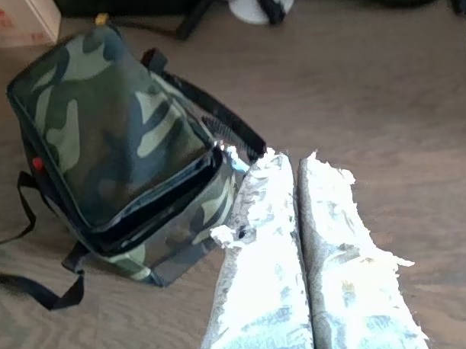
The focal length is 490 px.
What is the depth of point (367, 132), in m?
0.759
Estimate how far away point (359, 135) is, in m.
0.759
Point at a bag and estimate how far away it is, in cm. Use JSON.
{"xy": [143, 152], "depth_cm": 59.4}
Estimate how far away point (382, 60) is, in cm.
80.6
